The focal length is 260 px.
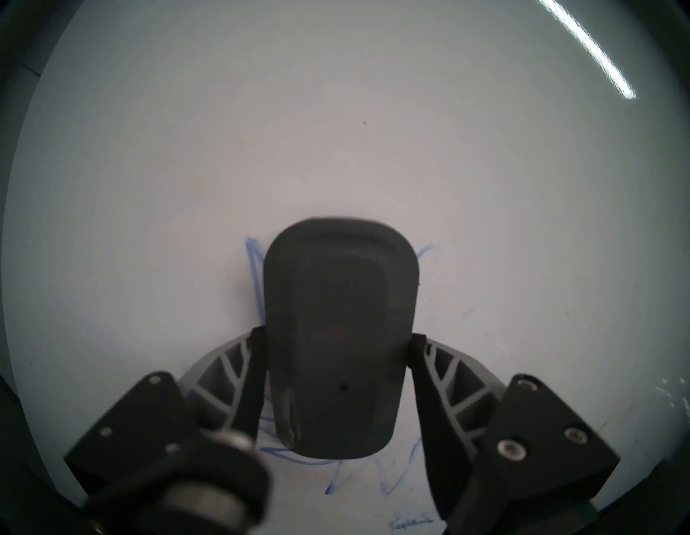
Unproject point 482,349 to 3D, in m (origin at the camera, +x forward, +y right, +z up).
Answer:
(0.134, 0.075, -0.045)

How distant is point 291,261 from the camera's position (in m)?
0.095

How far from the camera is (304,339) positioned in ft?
0.335

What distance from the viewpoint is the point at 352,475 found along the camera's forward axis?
16.7 cm

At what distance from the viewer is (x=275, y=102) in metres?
0.098

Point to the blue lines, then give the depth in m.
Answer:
(255,269), 0.119 m

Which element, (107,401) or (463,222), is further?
(107,401)

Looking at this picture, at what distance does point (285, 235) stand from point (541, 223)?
0.384ft

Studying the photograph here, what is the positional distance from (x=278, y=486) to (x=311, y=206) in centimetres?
20.2

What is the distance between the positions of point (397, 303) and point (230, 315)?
82mm

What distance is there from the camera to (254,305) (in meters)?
0.125

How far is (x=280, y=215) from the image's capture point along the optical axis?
112 mm

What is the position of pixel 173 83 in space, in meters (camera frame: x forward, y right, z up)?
(0.093, -0.071, 0.076)

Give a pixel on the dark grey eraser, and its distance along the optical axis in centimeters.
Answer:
(337, 280), 9.6 centimeters

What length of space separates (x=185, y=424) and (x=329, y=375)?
62mm

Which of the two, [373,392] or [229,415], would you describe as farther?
[373,392]

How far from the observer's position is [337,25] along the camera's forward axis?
8.9cm

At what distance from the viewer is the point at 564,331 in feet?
0.434

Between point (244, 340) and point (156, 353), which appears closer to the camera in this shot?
point (244, 340)
